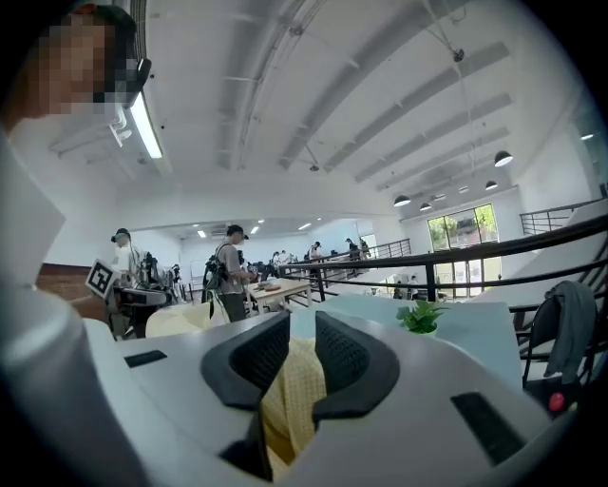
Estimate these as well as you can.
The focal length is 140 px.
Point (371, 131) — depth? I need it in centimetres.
About 278.6 cm

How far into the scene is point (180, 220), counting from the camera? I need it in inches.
About 95.9 in

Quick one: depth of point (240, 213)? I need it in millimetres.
About 3084 mm

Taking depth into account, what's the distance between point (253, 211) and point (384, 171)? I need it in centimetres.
About 471.9 cm

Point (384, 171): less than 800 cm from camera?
Yes

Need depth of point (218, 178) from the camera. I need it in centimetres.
About 290.3 cm

